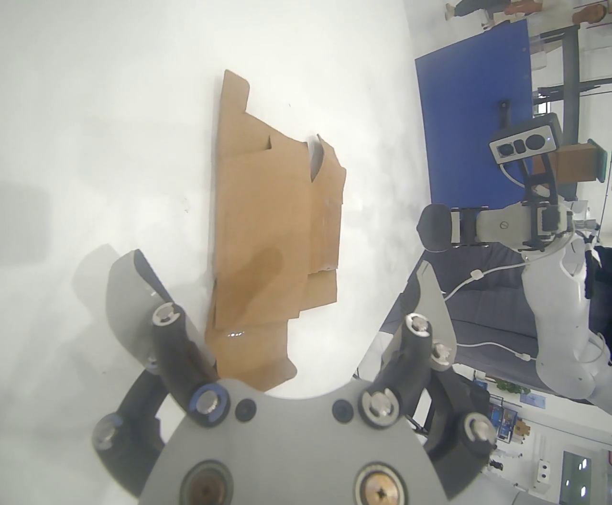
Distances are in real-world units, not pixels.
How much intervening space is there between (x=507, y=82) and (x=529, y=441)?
6.311m

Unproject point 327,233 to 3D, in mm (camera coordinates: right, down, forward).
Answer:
(30, -19, 229)

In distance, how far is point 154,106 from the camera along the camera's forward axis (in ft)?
0.419

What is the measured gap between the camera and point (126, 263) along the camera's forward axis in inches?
3.28

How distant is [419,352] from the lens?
0.239ft

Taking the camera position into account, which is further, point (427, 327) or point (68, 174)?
point (68, 174)

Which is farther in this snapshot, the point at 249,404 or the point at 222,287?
the point at 222,287

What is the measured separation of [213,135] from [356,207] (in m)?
0.198

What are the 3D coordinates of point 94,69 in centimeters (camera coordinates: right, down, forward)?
(-10.4, -9.4, 10.6)

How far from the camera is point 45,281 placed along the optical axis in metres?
0.100

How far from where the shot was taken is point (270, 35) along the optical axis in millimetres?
183

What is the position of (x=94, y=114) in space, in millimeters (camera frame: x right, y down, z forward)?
(-103, -70, 108)

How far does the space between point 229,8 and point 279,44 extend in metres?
0.049

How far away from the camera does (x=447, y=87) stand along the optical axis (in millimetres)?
456

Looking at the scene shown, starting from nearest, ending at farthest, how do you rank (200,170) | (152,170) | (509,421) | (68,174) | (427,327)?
(427,327) < (68,174) < (152,170) < (200,170) < (509,421)

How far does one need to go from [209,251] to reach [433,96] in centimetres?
58.1

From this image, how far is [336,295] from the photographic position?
0.259 metres

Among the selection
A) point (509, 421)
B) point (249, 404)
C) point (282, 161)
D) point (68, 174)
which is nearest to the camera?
point (249, 404)

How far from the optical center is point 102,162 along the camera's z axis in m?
0.113

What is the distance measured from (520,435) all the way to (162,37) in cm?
671.3

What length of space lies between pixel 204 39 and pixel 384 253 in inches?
13.25

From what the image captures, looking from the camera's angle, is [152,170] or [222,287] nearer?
[152,170]

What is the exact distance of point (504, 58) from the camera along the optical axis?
15.35 inches
